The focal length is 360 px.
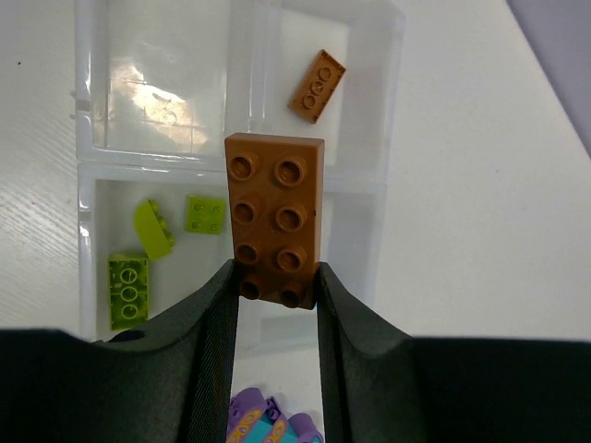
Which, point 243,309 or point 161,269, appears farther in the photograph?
point 161,269

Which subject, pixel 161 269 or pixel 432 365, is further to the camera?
pixel 161 269

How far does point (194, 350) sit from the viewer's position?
0.078 metres

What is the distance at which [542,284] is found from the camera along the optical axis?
1.824 feet

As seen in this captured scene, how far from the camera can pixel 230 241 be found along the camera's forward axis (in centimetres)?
35.2

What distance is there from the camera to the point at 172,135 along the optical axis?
0.319 meters

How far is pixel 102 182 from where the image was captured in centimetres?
23.9

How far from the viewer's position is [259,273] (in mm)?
136

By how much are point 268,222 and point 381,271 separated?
1.096 feet

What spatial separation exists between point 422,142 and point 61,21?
0.367 m

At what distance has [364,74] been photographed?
1.113 feet

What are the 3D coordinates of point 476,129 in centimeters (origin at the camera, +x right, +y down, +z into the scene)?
(23.1, -11.9, 45.3)

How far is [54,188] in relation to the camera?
0.961 feet

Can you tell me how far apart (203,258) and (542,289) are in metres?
0.524

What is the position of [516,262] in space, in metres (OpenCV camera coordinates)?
(0.326, 0.057, 0.524)

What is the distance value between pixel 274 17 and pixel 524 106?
0.358 metres

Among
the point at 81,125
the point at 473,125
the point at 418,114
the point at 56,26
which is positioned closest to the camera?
the point at 81,125

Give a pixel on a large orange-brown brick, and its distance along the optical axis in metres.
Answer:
[277,221], 0.120 metres
